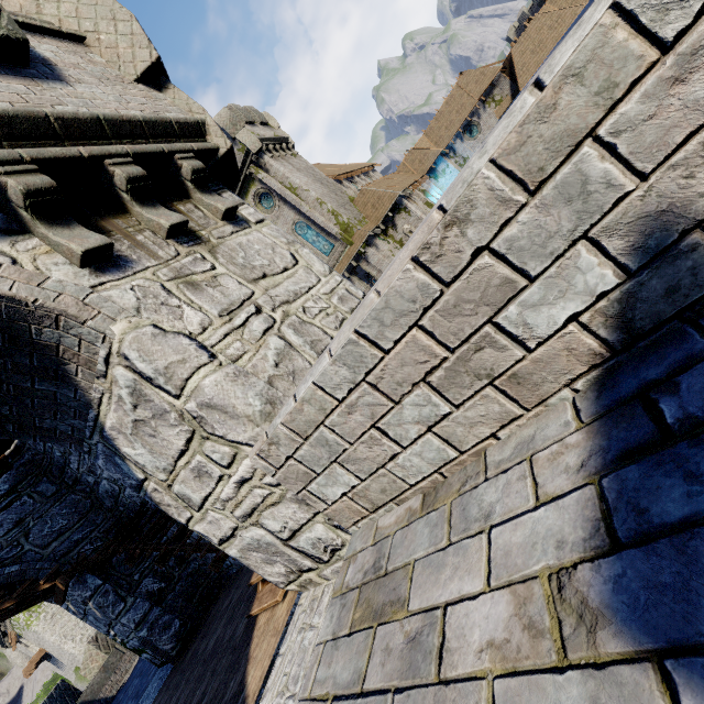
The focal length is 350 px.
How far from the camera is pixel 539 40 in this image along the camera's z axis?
32.8 m

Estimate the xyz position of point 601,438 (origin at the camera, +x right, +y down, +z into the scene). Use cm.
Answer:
(98, 34, 138)

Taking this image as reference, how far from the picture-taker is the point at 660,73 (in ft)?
3.43

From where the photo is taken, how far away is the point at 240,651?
463 cm

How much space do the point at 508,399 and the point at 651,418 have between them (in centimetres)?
57

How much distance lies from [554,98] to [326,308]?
3629 mm

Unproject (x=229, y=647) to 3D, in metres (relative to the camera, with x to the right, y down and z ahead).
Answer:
(-1.79, 4.31, 5.13)

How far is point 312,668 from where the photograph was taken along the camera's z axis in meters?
2.08

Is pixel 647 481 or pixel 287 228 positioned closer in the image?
pixel 647 481

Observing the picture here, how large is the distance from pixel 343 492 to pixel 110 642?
2000 centimetres

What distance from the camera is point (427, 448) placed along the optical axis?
2082mm

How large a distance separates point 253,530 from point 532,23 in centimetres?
4744

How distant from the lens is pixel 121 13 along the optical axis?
4812 millimetres

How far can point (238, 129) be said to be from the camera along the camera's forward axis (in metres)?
26.7

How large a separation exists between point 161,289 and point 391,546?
295 centimetres

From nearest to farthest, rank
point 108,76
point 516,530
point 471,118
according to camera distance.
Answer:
point 516,530
point 108,76
point 471,118

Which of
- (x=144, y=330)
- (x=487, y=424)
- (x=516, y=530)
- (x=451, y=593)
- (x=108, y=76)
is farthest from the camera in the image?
(x=108, y=76)

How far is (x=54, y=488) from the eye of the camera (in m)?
8.27

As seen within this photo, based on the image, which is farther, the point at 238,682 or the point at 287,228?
the point at 287,228

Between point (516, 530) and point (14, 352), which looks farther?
point (14, 352)

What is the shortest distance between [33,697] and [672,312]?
303ft

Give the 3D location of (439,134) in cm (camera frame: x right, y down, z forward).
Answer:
(1025, -2546, 4125)

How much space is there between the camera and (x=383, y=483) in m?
2.36
